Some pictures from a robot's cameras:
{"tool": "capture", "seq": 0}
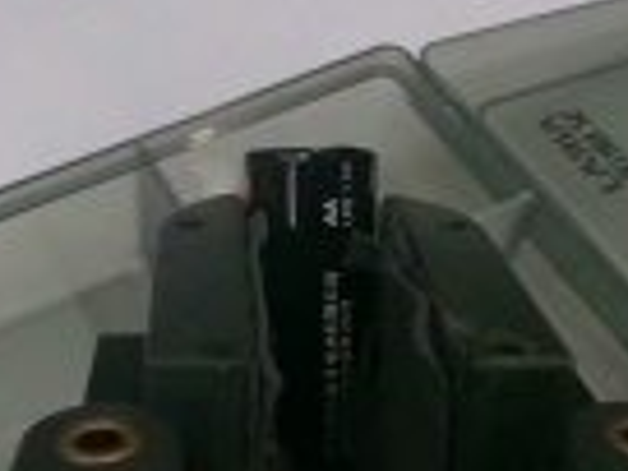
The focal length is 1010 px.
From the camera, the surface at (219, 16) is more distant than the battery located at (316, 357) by 19.1 centimeters.
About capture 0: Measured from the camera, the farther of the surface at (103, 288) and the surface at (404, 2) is the surface at (404, 2).
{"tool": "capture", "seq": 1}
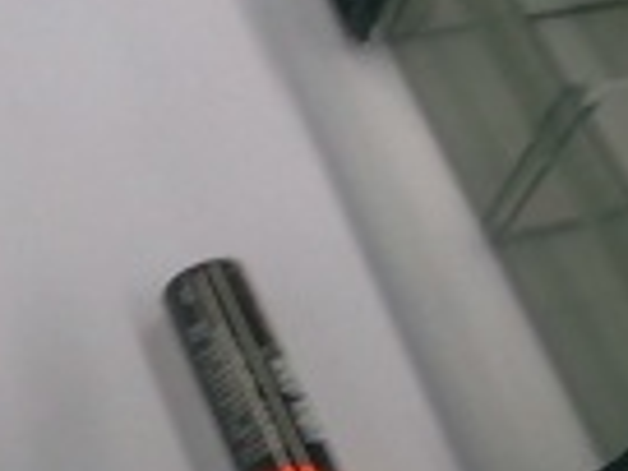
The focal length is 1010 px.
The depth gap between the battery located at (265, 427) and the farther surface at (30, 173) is 3.0 centimeters.
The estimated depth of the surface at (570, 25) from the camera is 21.5 centimeters.
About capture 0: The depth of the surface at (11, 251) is 20.2 centimeters.
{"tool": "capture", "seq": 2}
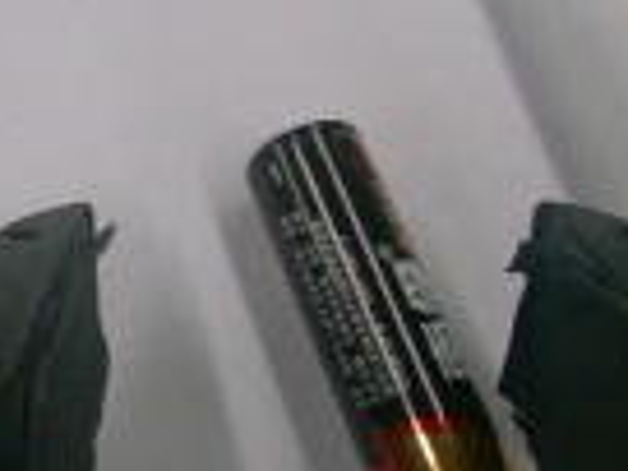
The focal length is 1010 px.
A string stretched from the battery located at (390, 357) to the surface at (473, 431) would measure 1.1 centimeters.
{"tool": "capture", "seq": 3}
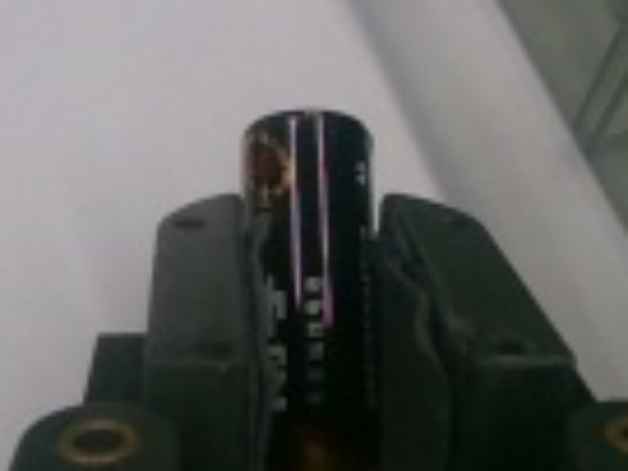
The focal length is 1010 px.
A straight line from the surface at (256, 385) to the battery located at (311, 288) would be 2.1 centimeters long.
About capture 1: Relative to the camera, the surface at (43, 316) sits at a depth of 15.9 centimeters.
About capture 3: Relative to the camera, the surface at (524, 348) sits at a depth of 7.8 centimeters.
